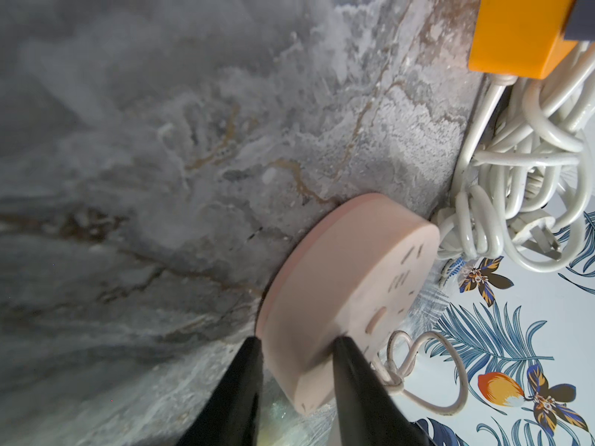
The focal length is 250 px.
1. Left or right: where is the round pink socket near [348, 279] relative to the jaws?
right
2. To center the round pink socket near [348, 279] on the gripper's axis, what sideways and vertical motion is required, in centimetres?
right 1.7 centimetres and up 2.9 centimetres
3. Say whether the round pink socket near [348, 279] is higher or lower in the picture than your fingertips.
higher
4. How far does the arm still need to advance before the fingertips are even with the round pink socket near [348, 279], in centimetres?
approx. 0.6 centimetres
